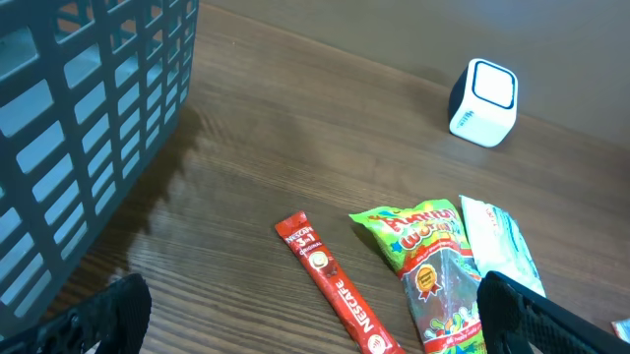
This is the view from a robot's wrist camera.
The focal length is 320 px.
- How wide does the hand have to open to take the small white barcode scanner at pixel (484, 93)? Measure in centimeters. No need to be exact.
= 10
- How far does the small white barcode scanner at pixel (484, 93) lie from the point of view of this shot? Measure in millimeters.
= 496
